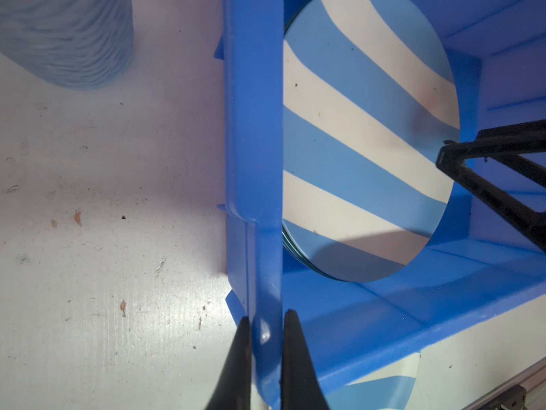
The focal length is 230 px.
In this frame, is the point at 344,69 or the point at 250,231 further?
the point at 344,69

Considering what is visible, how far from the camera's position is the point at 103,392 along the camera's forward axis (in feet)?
0.490

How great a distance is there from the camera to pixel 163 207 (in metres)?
0.156

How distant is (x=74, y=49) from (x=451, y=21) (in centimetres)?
30.2

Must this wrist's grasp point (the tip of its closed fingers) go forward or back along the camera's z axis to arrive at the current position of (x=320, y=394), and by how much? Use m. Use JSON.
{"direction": "back", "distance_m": 0.033}

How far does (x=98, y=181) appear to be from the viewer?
0.449 ft

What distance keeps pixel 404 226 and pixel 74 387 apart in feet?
0.868

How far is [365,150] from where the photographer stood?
176mm

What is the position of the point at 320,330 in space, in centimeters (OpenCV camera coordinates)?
(2.6, 6.5, 13.1)

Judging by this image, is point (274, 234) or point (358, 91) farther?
point (358, 91)

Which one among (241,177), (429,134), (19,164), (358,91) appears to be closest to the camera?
(241,177)

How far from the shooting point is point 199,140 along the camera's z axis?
0.163 m

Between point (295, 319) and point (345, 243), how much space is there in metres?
0.094

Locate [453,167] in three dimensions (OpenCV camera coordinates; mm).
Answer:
(125, -25, 172)

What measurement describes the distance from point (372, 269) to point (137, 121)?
197mm

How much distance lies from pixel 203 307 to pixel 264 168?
0.138 meters

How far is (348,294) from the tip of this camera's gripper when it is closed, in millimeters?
96

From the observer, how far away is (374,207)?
0.185 m

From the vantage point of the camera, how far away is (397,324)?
0.465ft

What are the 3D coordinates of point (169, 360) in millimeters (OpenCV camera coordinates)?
(-78, 110, 168)

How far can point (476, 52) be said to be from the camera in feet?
0.918

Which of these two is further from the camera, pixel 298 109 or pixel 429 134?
pixel 429 134

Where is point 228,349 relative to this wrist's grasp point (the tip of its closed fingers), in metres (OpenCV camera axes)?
(-0.028, 0.062, 0.095)

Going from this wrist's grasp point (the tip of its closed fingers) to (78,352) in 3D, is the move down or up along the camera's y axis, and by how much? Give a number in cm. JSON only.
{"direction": "down", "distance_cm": 4.0}

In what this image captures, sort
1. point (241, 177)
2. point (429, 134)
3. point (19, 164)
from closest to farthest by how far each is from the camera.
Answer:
point (241, 177)
point (19, 164)
point (429, 134)

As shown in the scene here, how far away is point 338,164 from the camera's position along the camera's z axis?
0.166 meters

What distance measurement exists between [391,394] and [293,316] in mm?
270
